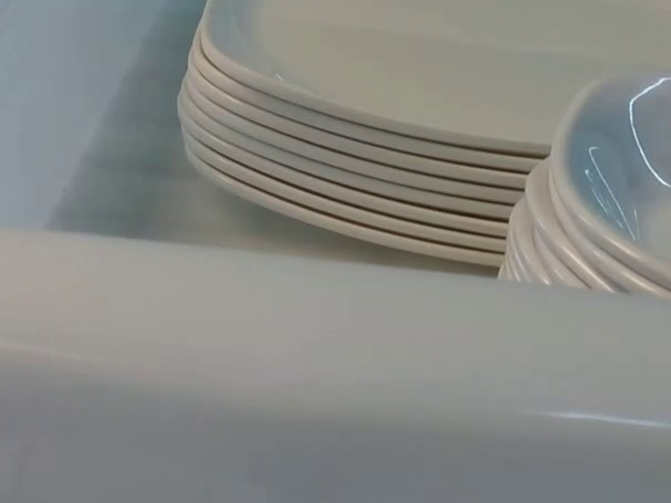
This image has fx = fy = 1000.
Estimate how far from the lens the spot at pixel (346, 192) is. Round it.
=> About 35 centimeters
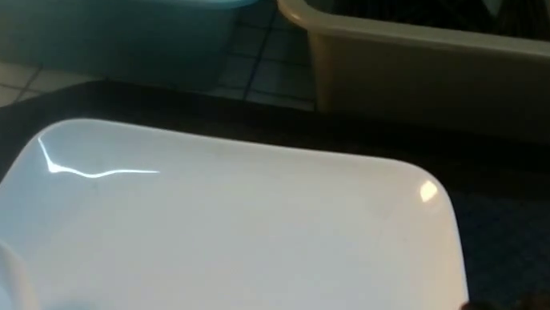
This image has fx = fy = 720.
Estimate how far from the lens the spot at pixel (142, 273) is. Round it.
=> About 37 centimeters
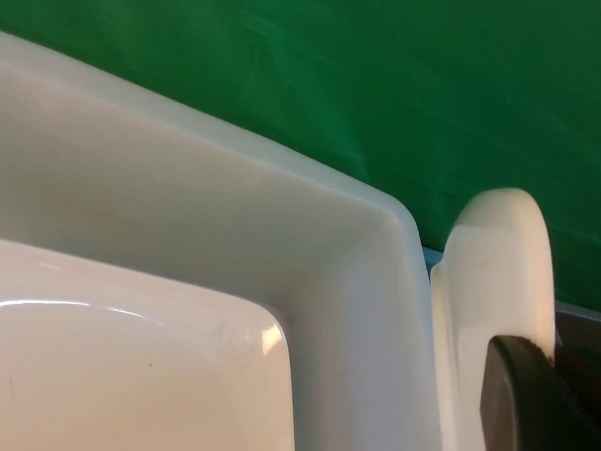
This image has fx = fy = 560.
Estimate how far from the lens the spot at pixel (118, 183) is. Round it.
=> About 37 centimeters
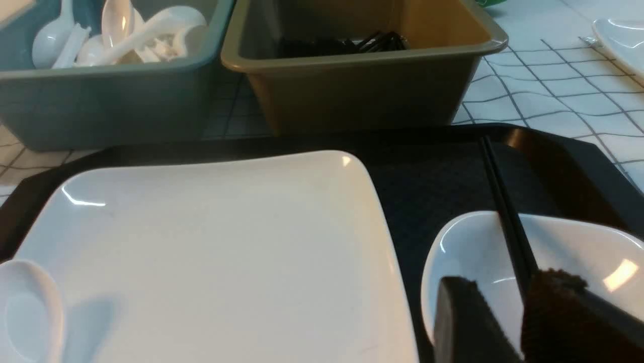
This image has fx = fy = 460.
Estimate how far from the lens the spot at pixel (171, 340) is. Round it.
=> About 27 centimeters
